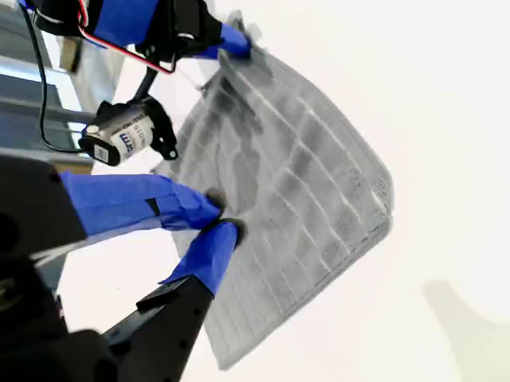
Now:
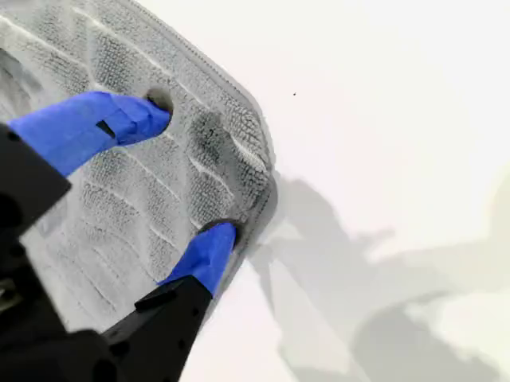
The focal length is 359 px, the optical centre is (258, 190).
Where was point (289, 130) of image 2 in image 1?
[405, 197]
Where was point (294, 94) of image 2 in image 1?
[414, 178]
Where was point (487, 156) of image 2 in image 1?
out of view
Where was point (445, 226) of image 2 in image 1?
[484, 277]
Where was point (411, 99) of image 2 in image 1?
[482, 202]
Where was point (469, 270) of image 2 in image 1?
[492, 305]
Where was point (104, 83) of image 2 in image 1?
[304, 144]
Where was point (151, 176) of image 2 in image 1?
[313, 200]
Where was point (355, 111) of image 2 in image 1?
[448, 199]
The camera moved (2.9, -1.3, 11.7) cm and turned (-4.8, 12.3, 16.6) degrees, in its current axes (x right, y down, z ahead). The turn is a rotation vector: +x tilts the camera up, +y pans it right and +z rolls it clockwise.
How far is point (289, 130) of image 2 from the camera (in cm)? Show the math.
In image 1: (405, 197)
Lens distortion: small
With the camera's turn undone = (405, 197) rotated by (4.8, -12.3, -16.6) degrees = (315, 138)
Shift in x = 315 − 289 = 26 px
Pixels from centre = 315 − 258 = 57 px
Depth = (focal length × move right − pixels from centre × move ahead) ÷ shift = (359 × 2.9 − 57 × 11.7) ÷ 26 = (1041.1 − 666.9) ÷ 26 = 374.2 ÷ 26 = 14.4 cm
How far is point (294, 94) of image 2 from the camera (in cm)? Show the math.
In image 1: (414, 178)
Lens distortion: small
With the camera's turn undone = (414, 178) rotated by (4.8, -12.3, -16.6) degrees = (318, 119)
Shift in y = 119 − 94 = 25 px
Pixels from centre = 119 − 190 = -71 px
Depth = (focal length × move down − pixels from centre × move ahead) ÷ shift = (359 × (-1.3) − (-71) × 11.7) ÷ 25 = (-466.7 − (-830.7)) ÷ 25 = 364 ÷ 25 = 14.6 cm
